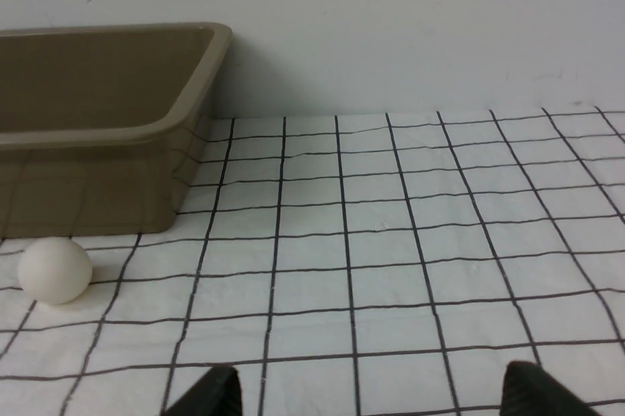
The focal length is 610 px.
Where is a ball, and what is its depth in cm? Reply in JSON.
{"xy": [54, 270], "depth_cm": 34.9}
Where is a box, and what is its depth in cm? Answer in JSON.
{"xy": [176, 118], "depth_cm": 36.5}
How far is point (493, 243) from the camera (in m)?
0.401
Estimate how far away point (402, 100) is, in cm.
57.1
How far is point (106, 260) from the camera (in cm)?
40.2
